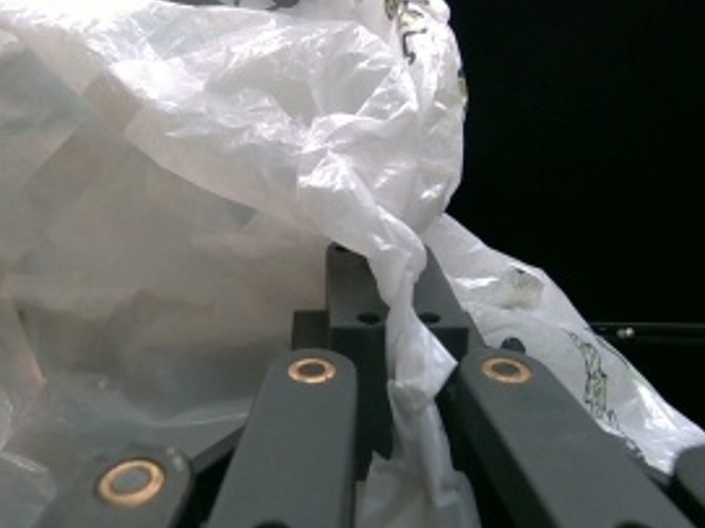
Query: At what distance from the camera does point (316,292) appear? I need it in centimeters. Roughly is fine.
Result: 12 centimeters
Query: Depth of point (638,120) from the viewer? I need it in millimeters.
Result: 1134 millimeters
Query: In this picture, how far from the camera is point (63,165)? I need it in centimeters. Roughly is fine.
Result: 12 centimeters
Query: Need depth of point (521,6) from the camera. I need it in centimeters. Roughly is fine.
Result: 133 centimeters
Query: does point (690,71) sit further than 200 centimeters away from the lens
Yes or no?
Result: no
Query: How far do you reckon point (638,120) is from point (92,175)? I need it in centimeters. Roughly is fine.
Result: 121 centimeters
